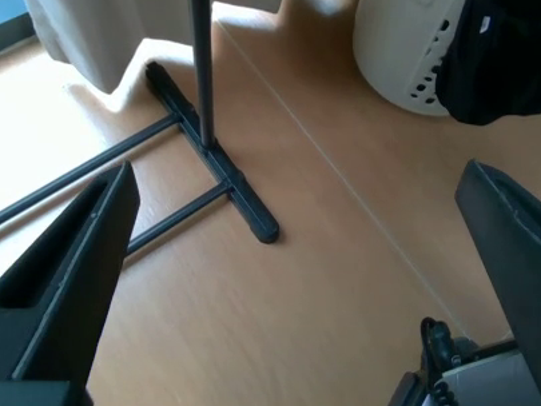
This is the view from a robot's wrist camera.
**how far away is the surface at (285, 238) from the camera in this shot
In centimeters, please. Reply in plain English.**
The distance from the camera to the surface at (285, 238) is 75.0 centimeters.

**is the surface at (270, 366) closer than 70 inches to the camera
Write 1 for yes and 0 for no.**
1

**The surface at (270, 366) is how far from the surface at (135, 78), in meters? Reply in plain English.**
distance from the surface at (135, 78) to the surface at (270, 366) is roughly 0.564 meters

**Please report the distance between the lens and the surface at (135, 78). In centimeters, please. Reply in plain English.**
The distance from the camera to the surface at (135, 78) is 81.1 centimeters.

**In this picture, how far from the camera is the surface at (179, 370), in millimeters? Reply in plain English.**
Seen from the camera, the surface at (179, 370) lies at a depth of 670 millimeters.

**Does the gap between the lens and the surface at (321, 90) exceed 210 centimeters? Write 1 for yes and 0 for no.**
0

